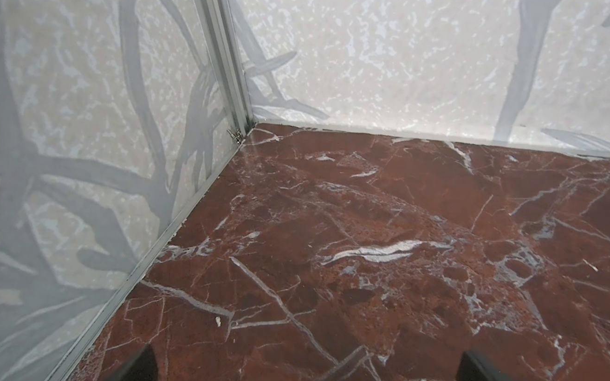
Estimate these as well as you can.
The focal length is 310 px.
range to the point at (499, 127) = 16 inches.
farther from camera (the point at (137, 309) vs the point at (347, 78)) = The point at (347, 78).
depth diff the point at (166, 42) - the point at (484, 306) = 5 inches.
